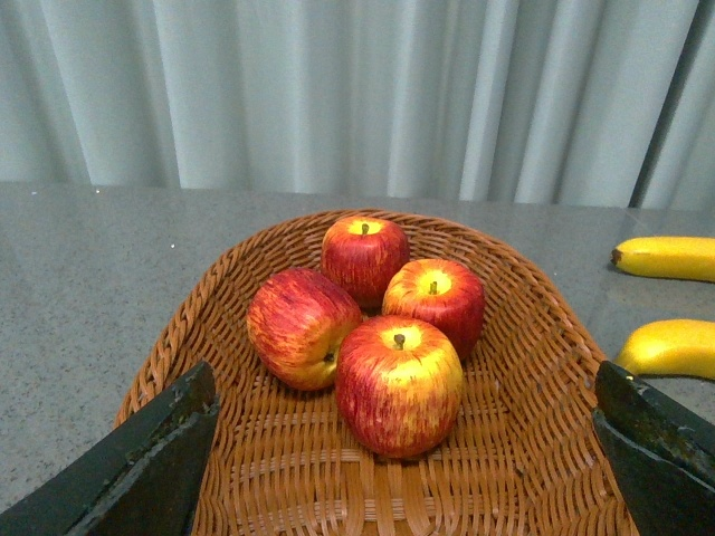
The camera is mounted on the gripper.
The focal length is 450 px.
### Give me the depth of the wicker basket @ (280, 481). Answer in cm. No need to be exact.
about 24 cm

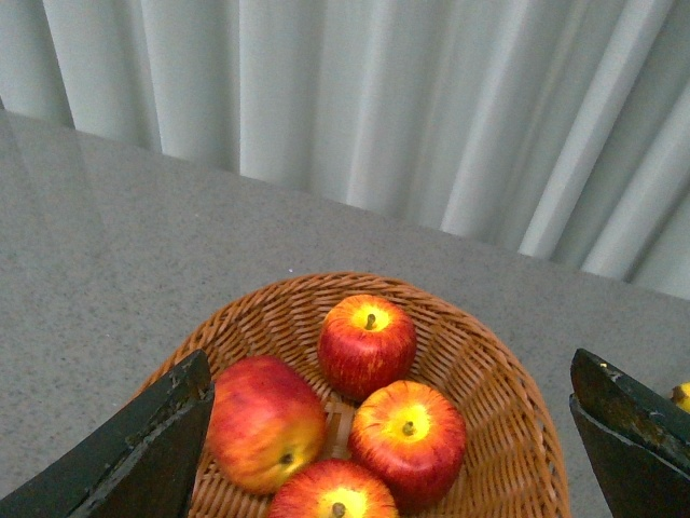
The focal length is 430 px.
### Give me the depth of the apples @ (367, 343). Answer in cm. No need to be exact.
about 28 cm

